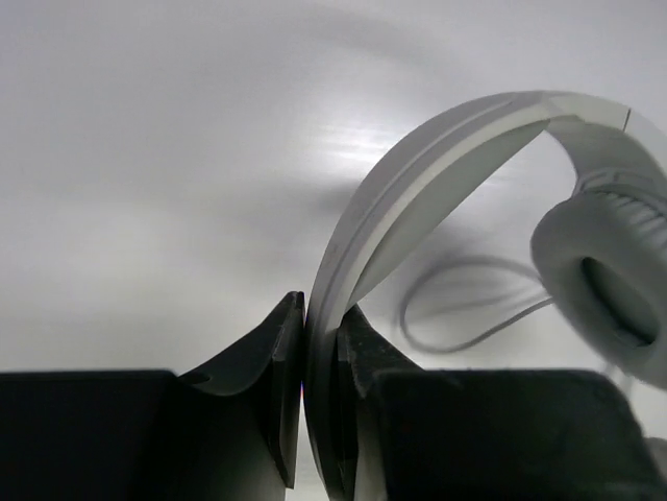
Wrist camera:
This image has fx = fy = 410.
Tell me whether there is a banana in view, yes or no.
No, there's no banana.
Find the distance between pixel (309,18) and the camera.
27 cm.
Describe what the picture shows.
A black gripper holds a pair of light grey headphones by the headband above a pale, shiny surface, with a thin cable looping below.
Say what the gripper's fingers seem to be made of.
They seem to be made of black plastic or rubber.
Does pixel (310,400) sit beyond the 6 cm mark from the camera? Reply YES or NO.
YES.
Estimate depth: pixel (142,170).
26 cm.
